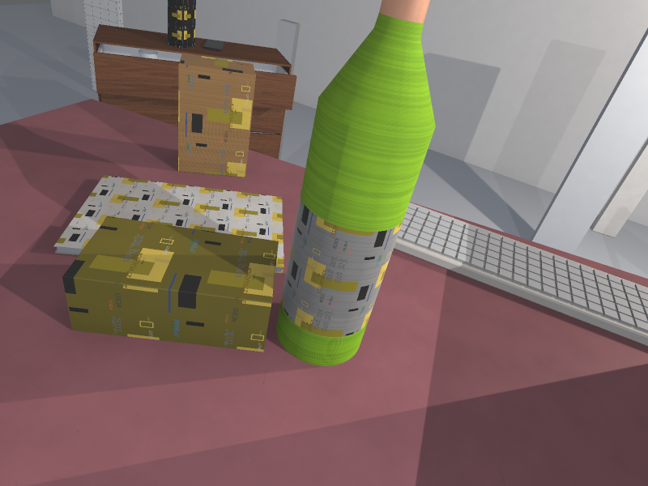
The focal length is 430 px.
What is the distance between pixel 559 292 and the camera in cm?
56.5

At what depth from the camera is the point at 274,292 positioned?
0.48 meters

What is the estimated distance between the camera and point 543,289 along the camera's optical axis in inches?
22.15

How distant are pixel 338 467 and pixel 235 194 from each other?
402 mm

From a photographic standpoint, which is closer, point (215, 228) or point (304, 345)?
point (304, 345)

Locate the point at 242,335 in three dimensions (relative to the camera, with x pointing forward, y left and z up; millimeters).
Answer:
(399, 75, -85)

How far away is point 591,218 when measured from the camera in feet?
7.05

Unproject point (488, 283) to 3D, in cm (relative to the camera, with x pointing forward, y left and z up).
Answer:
(57.5, -21.7, -5.4)

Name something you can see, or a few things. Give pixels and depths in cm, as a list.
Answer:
- box [172,284]: 37.2 cm
- keyboard [526,272]: 59.4 cm
- bottle [356,187]: 30.7 cm

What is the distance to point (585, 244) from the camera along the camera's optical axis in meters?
2.54

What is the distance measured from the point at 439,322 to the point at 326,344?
0.538ft

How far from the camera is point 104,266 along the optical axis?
1.226 ft

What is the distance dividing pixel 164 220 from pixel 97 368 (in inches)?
8.64

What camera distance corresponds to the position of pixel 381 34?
0.28 metres

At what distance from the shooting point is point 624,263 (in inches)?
95.75

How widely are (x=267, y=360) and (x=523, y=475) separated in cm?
23.7

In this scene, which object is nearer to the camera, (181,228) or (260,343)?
(260,343)

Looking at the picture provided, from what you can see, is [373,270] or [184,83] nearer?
[373,270]
